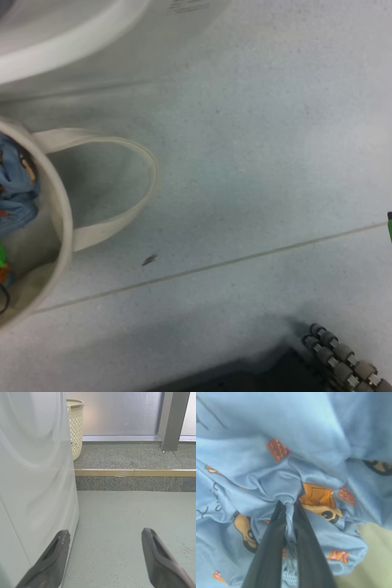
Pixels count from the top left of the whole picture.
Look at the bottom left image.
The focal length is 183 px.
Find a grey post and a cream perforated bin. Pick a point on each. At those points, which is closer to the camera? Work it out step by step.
Grey post: at (173, 413), depth ≈ 89.1 cm
Cream perforated bin: at (75, 427), depth ≈ 77.9 cm
Depths: 77.9 < 89.1
Closer to the camera: cream perforated bin
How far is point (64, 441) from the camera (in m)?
0.50
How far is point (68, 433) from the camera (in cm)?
53.4
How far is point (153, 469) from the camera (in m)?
0.89
